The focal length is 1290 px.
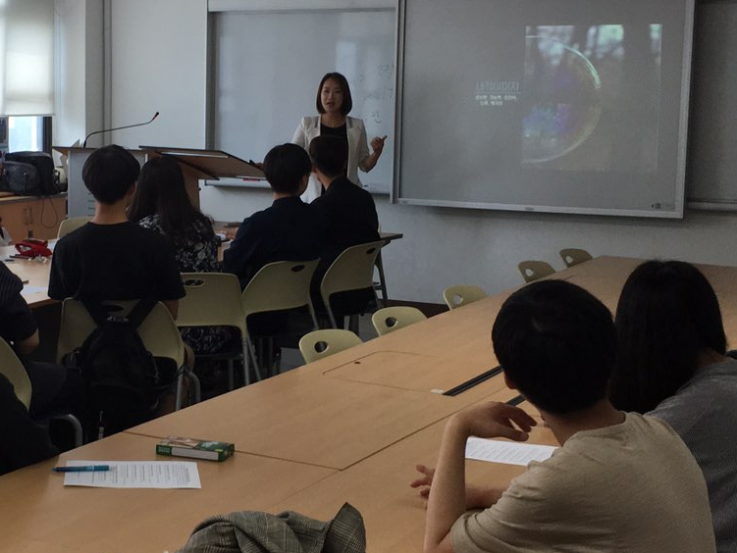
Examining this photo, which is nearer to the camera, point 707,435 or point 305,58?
point 707,435

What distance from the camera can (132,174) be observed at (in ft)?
14.4

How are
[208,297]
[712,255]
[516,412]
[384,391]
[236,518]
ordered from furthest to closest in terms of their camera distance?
[712,255]
[208,297]
[384,391]
[516,412]
[236,518]

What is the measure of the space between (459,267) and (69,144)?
10.5 ft

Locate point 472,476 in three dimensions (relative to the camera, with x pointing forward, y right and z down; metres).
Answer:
(2.97, 0.23, 0.45)

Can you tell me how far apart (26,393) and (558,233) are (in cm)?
552

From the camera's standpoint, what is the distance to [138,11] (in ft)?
32.3

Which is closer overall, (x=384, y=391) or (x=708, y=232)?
(x=384, y=391)

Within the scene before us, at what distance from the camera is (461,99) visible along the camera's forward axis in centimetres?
884

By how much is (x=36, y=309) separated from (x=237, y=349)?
100 cm

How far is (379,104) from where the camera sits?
30.0 ft

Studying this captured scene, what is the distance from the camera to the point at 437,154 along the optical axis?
8.96 meters

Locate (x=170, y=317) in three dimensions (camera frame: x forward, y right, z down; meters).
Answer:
(4.60, -0.71, 0.15)

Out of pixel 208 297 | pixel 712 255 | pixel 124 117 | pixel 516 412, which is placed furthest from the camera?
pixel 124 117

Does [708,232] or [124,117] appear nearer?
[708,232]

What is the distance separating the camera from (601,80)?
8442 millimetres

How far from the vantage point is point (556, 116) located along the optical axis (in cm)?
862

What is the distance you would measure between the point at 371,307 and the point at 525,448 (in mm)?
3624

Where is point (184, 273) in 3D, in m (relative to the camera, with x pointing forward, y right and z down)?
(5.42, -0.78, -0.01)

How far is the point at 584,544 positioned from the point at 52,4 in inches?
334

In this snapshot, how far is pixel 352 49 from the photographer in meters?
9.17

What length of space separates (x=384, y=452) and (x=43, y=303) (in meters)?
2.24

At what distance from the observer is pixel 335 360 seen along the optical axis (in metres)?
4.19
